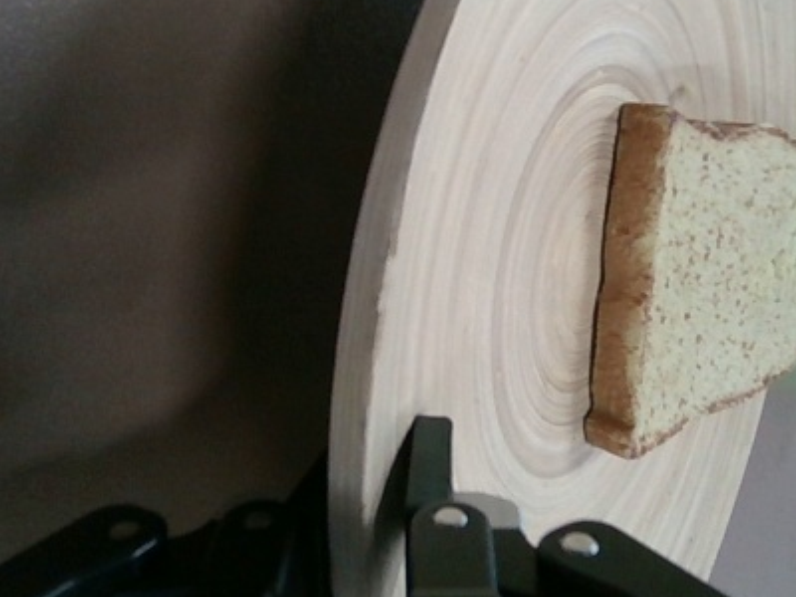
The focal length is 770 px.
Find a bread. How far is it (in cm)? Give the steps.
Position in the image: (719, 215)
Endpoints: (698, 413), (727, 124)
Apparent span = sqrt((727 - 698)^2 + (413 - 124)^2) = 290 px
Actual span ≈ 10.2 cm
Distance from the camera = focal length * actual span / apparent span = 770 * 10.2 / 290 = 27.1 cm
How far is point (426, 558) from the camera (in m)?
0.108
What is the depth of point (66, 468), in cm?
13.7
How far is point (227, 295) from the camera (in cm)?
16.3
